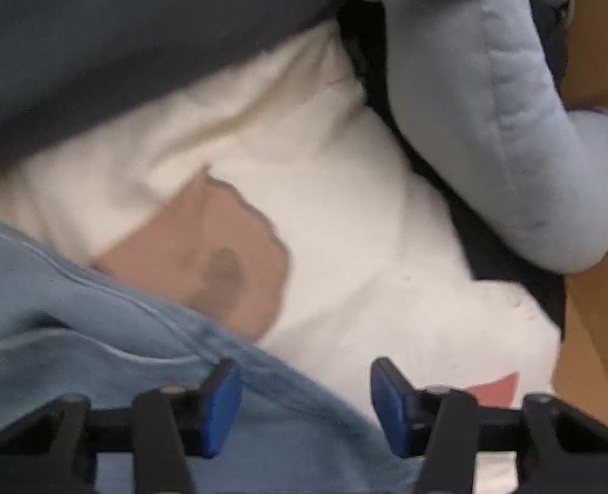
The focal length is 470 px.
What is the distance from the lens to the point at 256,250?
20.0 centimetres

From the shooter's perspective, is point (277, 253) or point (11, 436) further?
point (277, 253)

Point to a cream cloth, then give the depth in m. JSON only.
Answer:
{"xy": [309, 193], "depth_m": 0.218}

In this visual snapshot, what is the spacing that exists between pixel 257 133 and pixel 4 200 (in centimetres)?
12.7

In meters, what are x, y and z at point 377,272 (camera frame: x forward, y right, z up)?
(0.216, 0.035, -0.012)

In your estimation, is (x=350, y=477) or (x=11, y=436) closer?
(x=11, y=436)

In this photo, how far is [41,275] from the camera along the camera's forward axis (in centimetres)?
15.2

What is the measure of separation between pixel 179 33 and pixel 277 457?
0.600 feet

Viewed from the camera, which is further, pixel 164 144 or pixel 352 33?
pixel 352 33

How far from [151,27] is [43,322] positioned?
124mm

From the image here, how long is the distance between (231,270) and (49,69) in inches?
4.56

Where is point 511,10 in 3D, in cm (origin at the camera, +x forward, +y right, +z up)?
(17.7, 9.5, 10.8)

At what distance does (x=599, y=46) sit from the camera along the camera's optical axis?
11.92 inches

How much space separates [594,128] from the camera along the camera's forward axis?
26.4cm

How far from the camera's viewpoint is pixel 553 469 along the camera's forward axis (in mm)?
61

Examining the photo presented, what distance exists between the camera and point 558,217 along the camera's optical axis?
22.4 cm

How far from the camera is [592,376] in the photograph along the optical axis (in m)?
0.39

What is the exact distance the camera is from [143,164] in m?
0.19
